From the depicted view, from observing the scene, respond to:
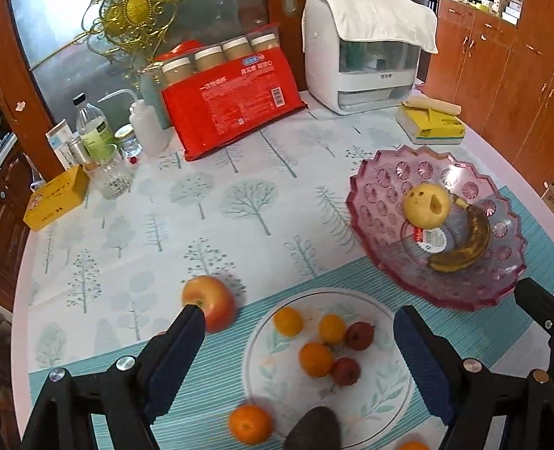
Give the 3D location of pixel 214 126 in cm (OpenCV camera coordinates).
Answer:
(-12.1, -18.7, 48.2)

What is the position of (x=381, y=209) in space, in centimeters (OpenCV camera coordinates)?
(15.0, -2.4, 36.8)

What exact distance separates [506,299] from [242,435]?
15.47 inches

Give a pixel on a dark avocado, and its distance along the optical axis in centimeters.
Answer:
(312, 442), 18.6 centimeters

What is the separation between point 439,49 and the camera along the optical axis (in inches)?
59.64

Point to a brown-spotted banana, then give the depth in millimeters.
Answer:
[466,247], 298 millimeters

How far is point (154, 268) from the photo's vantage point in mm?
370

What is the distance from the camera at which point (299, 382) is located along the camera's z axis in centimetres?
26.2

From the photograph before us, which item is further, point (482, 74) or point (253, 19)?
point (482, 74)

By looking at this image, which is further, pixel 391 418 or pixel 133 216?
pixel 133 216

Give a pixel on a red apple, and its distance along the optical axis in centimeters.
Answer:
[209,302], 27.6 centimeters

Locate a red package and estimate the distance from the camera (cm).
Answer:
[232, 107], 48.2 cm

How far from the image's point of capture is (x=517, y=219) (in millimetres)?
278

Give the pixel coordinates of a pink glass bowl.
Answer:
[385, 221]

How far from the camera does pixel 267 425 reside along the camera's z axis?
215 mm

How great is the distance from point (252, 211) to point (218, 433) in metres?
0.316

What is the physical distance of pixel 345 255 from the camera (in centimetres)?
35.6

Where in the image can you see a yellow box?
[57,199]

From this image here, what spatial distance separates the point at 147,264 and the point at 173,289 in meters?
0.069

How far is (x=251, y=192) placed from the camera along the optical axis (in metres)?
0.444

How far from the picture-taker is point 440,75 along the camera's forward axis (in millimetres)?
1656

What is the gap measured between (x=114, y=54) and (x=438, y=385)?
734mm

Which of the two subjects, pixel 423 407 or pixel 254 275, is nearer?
pixel 423 407
